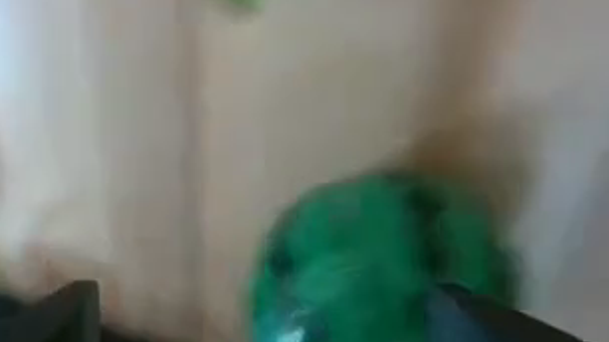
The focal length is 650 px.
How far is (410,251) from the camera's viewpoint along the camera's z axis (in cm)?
14.2

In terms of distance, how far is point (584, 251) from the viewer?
169 mm

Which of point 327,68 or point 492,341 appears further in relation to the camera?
point 327,68

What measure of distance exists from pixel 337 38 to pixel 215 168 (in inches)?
2.14

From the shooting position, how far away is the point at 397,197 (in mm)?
148

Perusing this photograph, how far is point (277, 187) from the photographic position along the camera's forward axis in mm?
184

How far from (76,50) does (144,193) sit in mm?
49

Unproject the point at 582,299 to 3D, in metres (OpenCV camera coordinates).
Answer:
(0.071, 0.033, 0.177)

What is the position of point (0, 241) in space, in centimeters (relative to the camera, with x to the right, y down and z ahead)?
(-11.8, 2.7, 23.6)

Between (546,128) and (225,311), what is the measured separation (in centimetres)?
11.9

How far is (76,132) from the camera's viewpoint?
0.194m

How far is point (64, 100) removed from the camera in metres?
0.188

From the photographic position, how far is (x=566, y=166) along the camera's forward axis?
0.519ft

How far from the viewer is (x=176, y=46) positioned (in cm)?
16.8

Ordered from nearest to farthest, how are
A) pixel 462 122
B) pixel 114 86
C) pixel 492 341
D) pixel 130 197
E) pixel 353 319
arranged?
pixel 492 341 → pixel 353 319 → pixel 462 122 → pixel 114 86 → pixel 130 197

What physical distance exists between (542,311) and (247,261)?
84mm

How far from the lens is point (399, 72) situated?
15.6 cm

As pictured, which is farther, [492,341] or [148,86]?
[148,86]

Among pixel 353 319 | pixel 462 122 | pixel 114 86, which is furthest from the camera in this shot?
pixel 114 86

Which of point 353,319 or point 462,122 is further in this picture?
point 462,122

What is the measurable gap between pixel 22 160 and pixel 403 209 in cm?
13.2

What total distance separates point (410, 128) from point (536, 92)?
0.093 feet

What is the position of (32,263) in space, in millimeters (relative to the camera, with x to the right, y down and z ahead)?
(-106, 36, 238)
